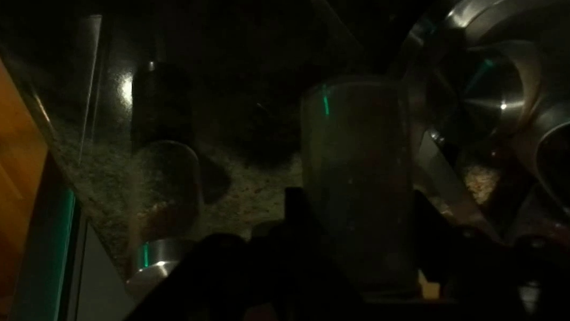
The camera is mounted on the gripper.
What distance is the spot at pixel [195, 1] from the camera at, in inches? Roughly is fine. It's 8 in away.
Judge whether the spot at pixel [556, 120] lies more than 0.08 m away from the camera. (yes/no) Yes
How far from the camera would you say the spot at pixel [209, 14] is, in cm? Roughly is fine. Close to 20 cm.
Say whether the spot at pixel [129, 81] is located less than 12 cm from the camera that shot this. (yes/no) No
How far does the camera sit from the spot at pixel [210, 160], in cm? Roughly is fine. The spot at pixel [210, 160] sits about 27 cm away.
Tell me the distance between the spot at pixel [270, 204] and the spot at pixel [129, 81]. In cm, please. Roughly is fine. Just about 15 cm.
